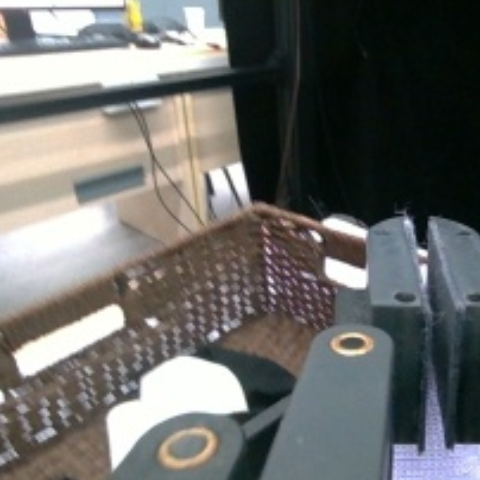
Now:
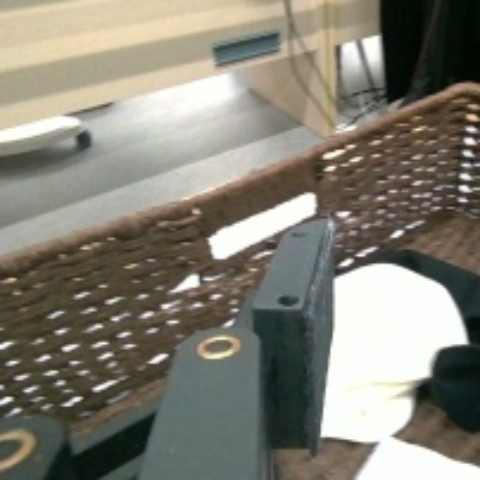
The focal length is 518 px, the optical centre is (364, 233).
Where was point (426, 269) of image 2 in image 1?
[221, 358]
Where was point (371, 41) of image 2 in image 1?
[236, 168]
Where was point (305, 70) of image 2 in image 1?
[172, 199]
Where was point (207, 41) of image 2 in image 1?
[68, 179]
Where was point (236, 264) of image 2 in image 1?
[44, 377]
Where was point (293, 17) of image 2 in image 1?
[156, 152]
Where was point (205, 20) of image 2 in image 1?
[64, 160]
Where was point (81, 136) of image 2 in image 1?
out of view
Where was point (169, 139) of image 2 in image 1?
[31, 278]
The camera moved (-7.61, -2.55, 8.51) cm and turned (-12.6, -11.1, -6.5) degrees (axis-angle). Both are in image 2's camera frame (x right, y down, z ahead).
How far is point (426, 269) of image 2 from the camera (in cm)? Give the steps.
Match in image 1: (221, 358)
Lens distortion: small
With the camera's turn undone = (221, 358) rotated by (12.6, 11.1, 6.5) degrees = (321, 229)
Disparity in x = 321 − 426 = -105 px
Pixels from centre = 321 − 364 = -43 px
Depth = (focal length × move right − pixels from centre × move ahead) / disparity = (518 × (-7.61) − (-43) × 8.51) / (-105) = (-3941.98 − (-365.93)) / (-105) = -3576.05 / (-105) = 34.1 cm
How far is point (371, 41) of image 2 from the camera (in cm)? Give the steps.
Match in image 1: (236, 168)
Lens distortion: small
With the camera's turn undone = (236, 168) rotated by (12.6, 11.1, 6.5) degrees = (350, 41)
Disparity in x = 350 − 371 = -21 px
Pixels from centre = 350 − 364 = -14 px
Depth = (focal length × move right − pixels from centre × move ahead) / disparity = (518 × (-7.61) − (-14) × 8.51) / (-21) = (-3941.98 − (-119.14)) / (-21) = -3822.84 / (-21) = 182.0 cm
